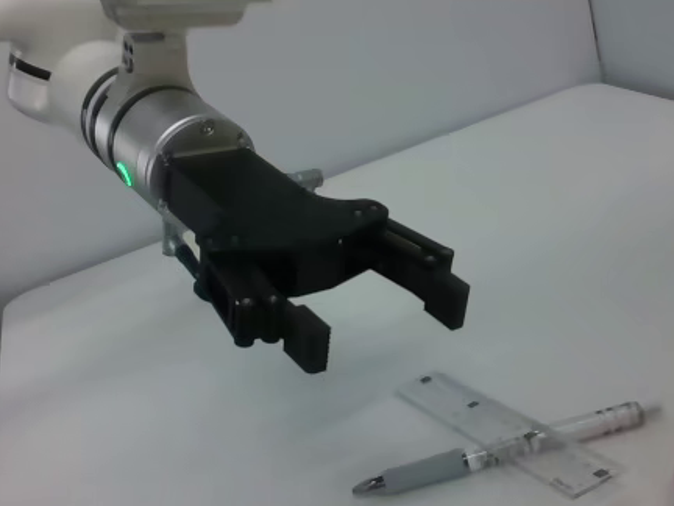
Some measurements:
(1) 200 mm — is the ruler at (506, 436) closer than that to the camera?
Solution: No
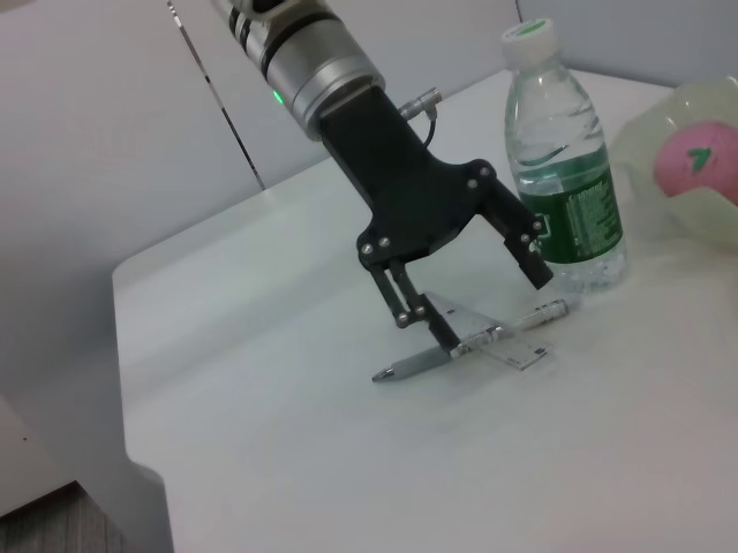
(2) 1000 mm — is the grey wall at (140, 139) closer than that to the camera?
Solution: Yes
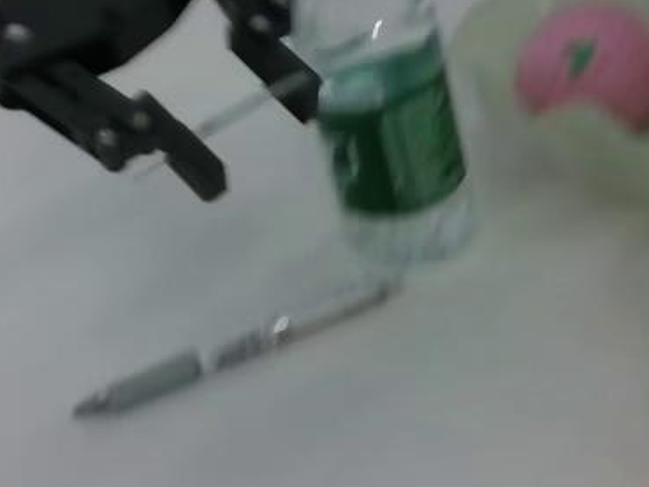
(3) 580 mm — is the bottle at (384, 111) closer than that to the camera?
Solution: Yes
